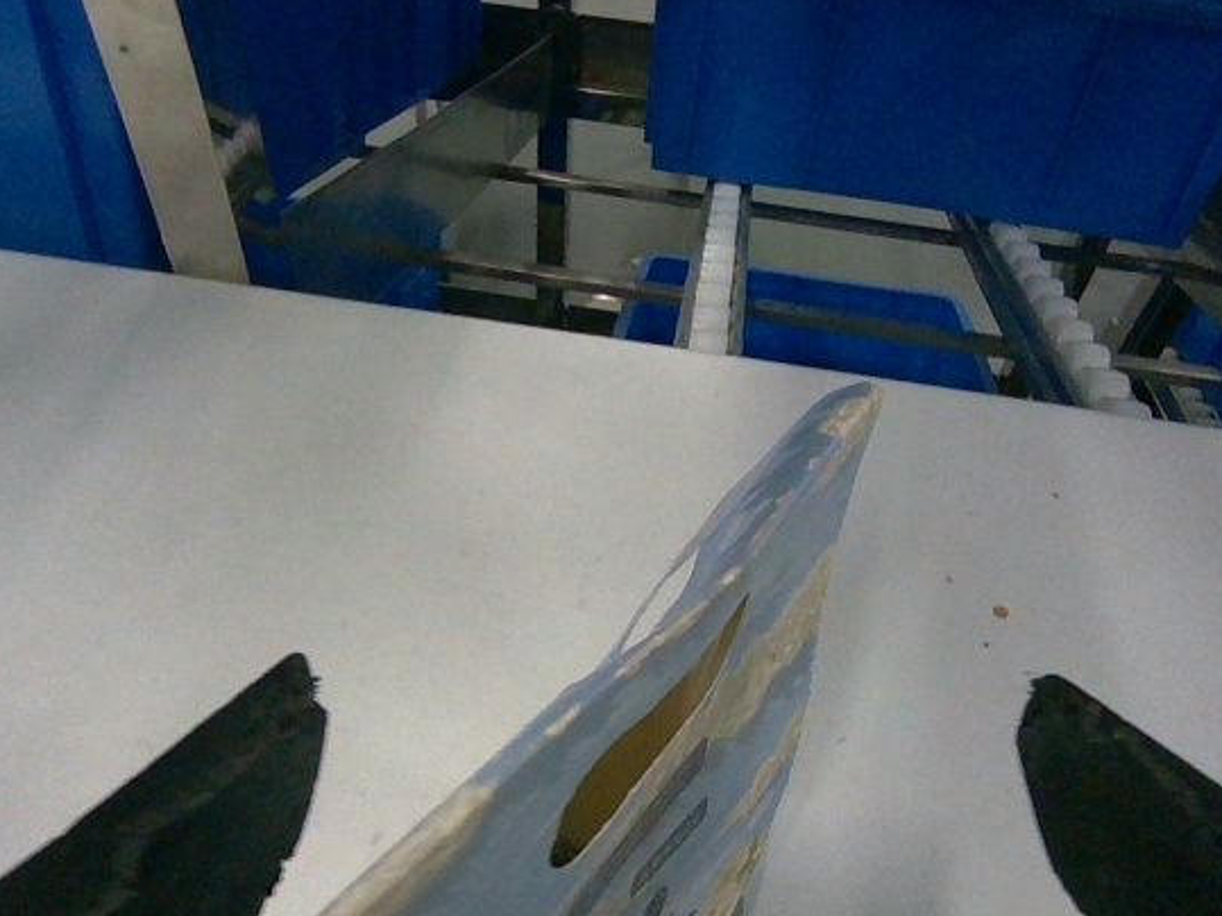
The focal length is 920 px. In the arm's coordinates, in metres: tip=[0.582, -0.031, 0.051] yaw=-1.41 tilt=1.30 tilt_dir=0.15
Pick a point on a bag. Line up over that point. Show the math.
Bag: at (688, 826)
Going straight down, the gripper lands at: (651, 805)
Offset right in the picture ≈ 0.008 m
Offset up in the picture ≈ 0.008 m (measured parallel to the ground, though from here the point appears below the landing spot)
Picture right, in the arm's axes = (cos(yaw), sin(yaw)) = (cos(-1.41), sin(-1.41)) = (0.160, -0.987)
Picture up, in the arm's axes = (-sin(yaw), cos(yaw)) = (0.987, 0.160)
Move = offset right × picture right + offset up × picture up = 0.008 × (0.160, -0.987) + 0.008 × (0.987, 0.160) = (0.009, -0.007) m
Goal = tip + move = (0.582, -0.031) + (0.009, -0.007) = (0.591, -0.038) m
Length of the move = √(0.009² + (-0.007)²) = 0.011 m
Already lined up (within 0.02 m)? 0.011 < 0.02, so yes
